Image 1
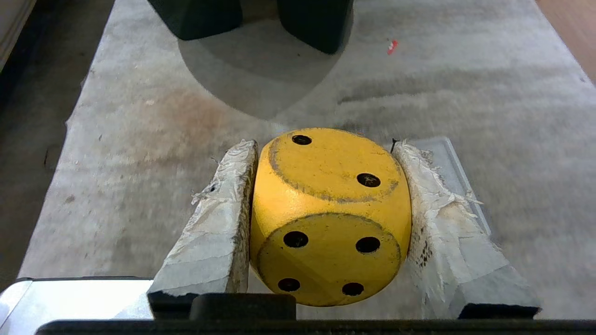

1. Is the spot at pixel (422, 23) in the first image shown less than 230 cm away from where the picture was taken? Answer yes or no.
Yes.
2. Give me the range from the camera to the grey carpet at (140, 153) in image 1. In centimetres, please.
Around 82.4 cm.
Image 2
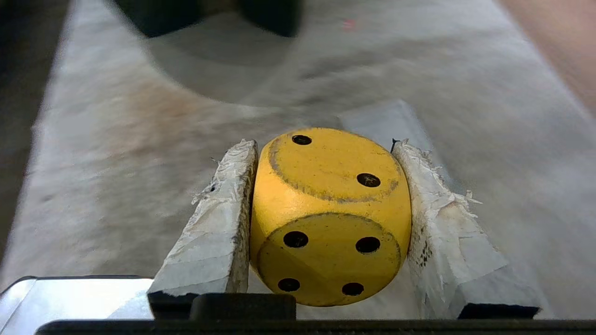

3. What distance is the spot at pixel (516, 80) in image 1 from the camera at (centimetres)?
Around 85.0 cm.
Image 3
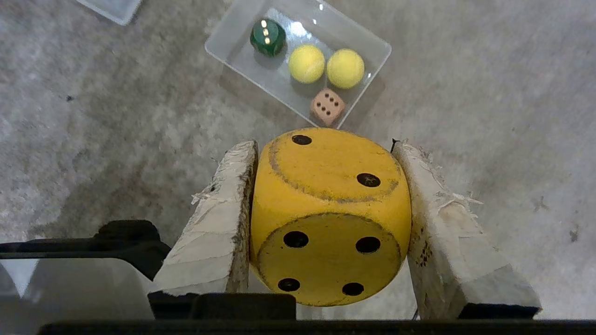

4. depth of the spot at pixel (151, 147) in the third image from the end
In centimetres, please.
Around 83.1 cm.
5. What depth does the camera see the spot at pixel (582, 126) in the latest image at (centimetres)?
Around 54.8 cm.
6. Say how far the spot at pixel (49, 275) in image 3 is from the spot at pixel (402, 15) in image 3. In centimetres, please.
Around 65.9 cm.
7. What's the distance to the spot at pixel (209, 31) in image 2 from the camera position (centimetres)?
Around 103.9 cm.
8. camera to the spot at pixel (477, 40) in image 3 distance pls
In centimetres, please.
Around 54.9 cm.
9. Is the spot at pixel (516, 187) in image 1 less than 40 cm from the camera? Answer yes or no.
No.
